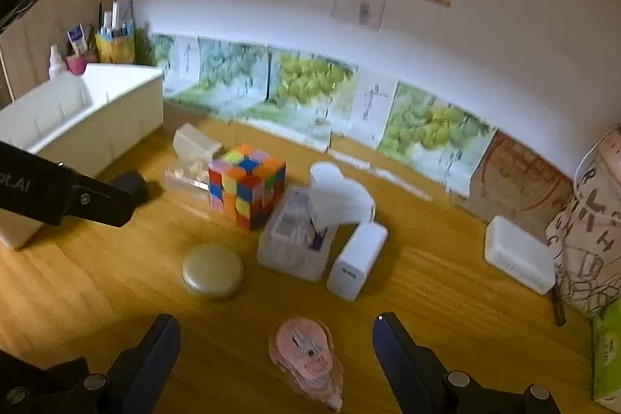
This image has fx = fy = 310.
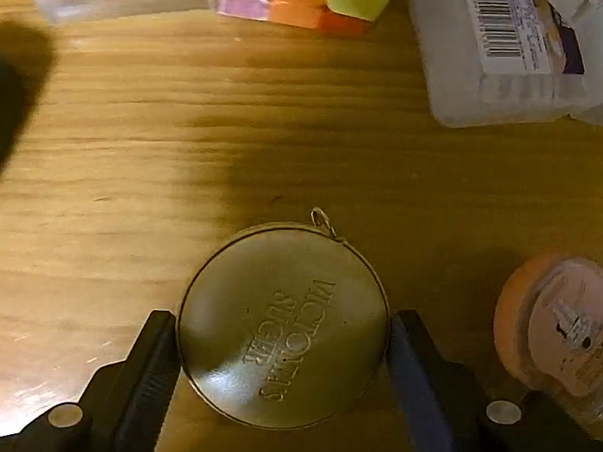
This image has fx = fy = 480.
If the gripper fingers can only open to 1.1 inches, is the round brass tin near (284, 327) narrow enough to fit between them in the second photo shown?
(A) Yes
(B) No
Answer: B
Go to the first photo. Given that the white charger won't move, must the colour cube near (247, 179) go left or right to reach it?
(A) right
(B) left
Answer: A
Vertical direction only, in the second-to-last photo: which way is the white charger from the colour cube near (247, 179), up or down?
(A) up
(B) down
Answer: B
